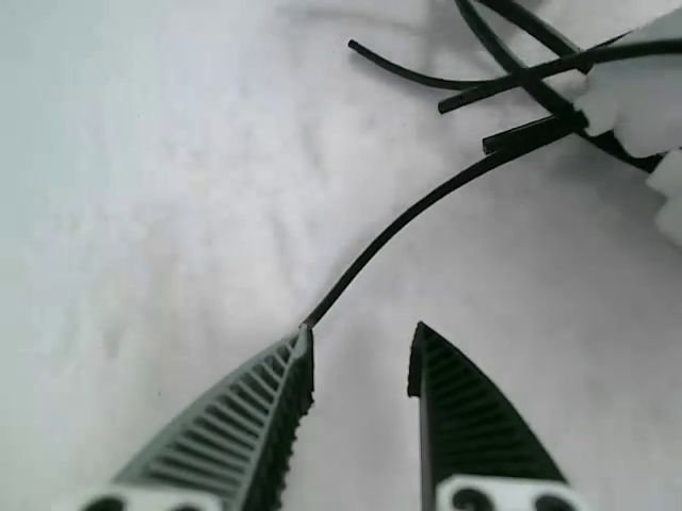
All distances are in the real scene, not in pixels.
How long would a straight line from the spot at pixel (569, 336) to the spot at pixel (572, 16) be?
11.1 cm
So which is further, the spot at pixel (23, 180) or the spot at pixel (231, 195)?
the spot at pixel (23, 180)
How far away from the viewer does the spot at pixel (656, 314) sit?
13.5 cm
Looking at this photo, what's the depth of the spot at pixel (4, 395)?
19.9 cm
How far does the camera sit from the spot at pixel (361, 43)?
19.2 cm
